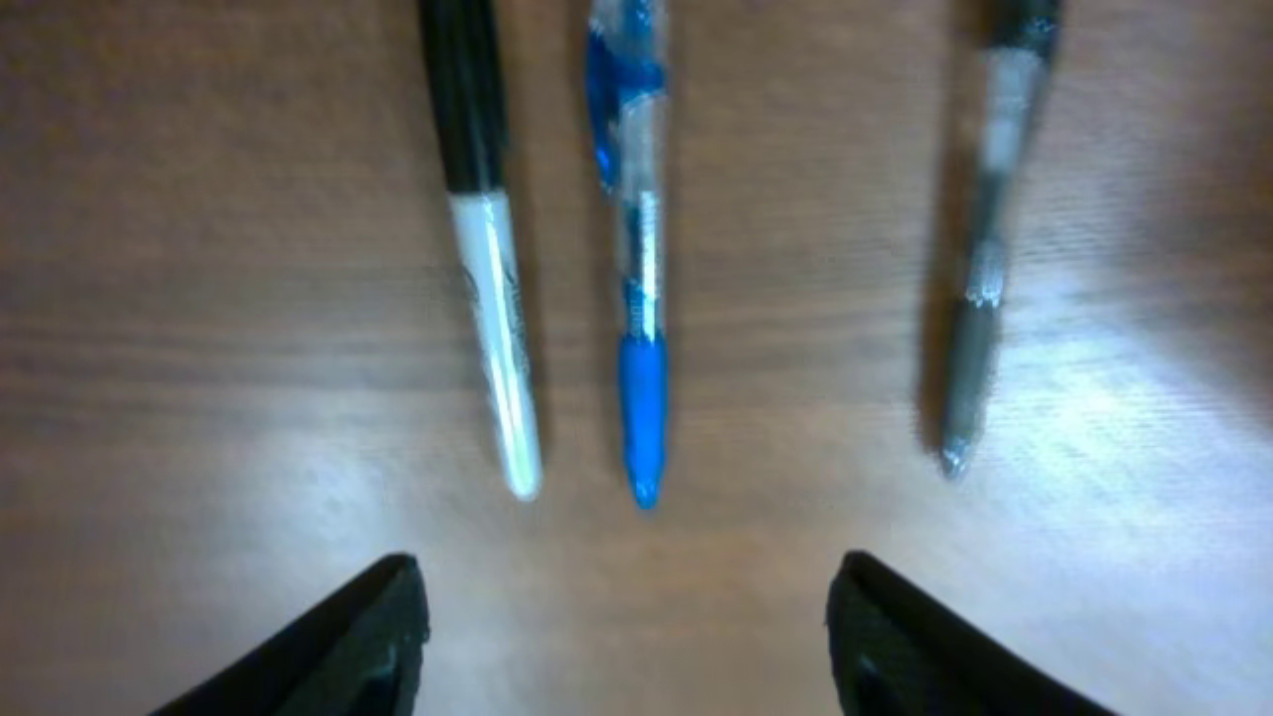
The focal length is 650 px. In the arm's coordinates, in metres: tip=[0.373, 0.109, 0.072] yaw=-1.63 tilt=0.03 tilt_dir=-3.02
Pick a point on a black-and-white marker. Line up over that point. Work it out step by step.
Black-and-white marker: pixel (488, 279)
Going straight down, the gripper lands at: (633, 361)
Gap right in the image ≈ -0.032 m
Gap up in the image ≈ 0.022 m
Image right, in the arm's axes = (cos(yaw), sin(yaw)) = (cos(-1.63), sin(-1.63)) = (-0.059, -0.998)
Image up, in the arm's axes = (-sin(yaw), cos(yaw)) = (0.998, -0.059)
Move = gap right × image right + gap up × image up = -0.032 × (-0.059, -0.998) + 0.022 × (0.998, -0.059) = (0.024, 0.031) m
Goal = tip + move = (0.373, 0.109) + (0.024, 0.031) = (0.397, 0.140) m
Distance to move = √(0.024² + 0.031²) = 0.039 m
Lined up already (within 0.02 m)? 0.039 ≥ 0.02, so no
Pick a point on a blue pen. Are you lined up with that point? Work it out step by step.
Blue pen: pixel (635, 299)
Going straight down, the gripper lands at: (633, 361)
Gap right in the image ≈ 0.000 m
Gap up in the image ≈ 0.016 m
Image right, in the arm's axes = (cos(yaw), sin(yaw)) = (cos(-1.63), sin(-1.63)) = (-0.059, -0.998)
Image up, in the arm's axes = (-sin(yaw), cos(yaw)) = (0.998, -0.059)
Move = gap right × image right + gap up × image up = 0.000 × (-0.059, -0.998) + 0.016 × (0.998, -0.059) = (0.016, -0.001) m
Goal = tip + move = (0.373, 0.109) + (0.016, -0.001) = (0.389, 0.108) m
Distance to move = √(0.016² + (-0.001)²) = 0.016 m
Lined up (within 0.02 m)? 0.016 < 0.02, so yes
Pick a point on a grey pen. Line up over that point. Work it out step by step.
Grey pen: pixel (979, 279)
Going straight down, the gripper lands at: (633, 361)
Gap right in the image ≈ 0.082 m
Gap up in the image ≈ 0.021 m
Image right, in the arm's axes = (cos(yaw), sin(yaw)) = (cos(-1.63), sin(-1.63)) = (-0.059, -0.998)
Image up, in the arm's axes = (-sin(yaw), cos(yaw)) = (0.998, -0.059)
Move = gap right × image right + gap up × image up = 0.082 × (-0.059, -0.998) + 0.021 × (0.998, -0.059) = (0.016, -0.083) m
Goal = tip + move = (0.373, 0.109) + (0.016, -0.083) = (0.389, 0.026) m
Distance to move = √(0.016² + (-0.083)²) = 0.085 m
Lined up already (within 0.02 m)? 0.085 ≥ 0.02, so no
